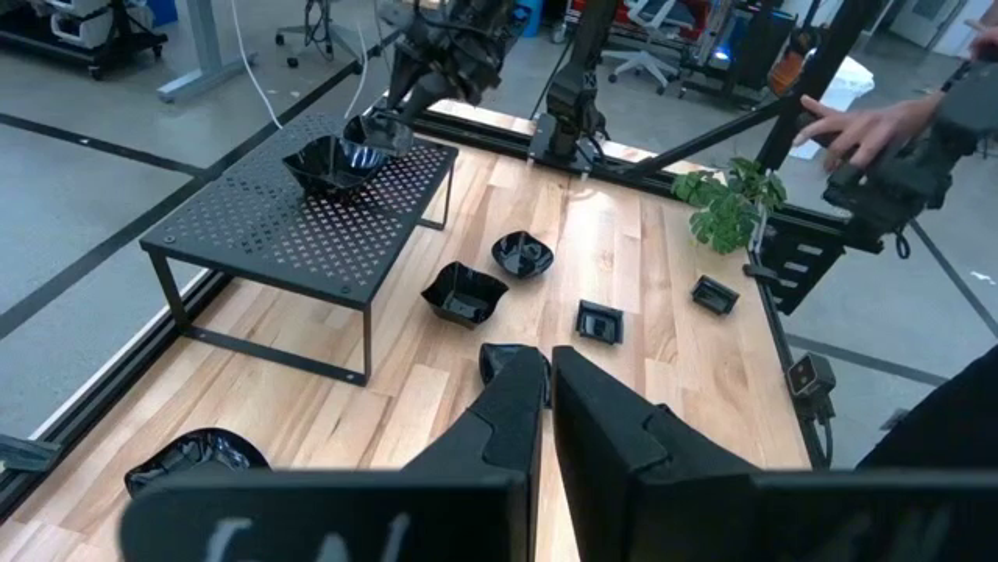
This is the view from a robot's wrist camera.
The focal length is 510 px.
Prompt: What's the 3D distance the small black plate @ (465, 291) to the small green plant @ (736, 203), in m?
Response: 0.479 meters.

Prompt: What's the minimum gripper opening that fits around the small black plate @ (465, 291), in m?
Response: 0.081 meters.

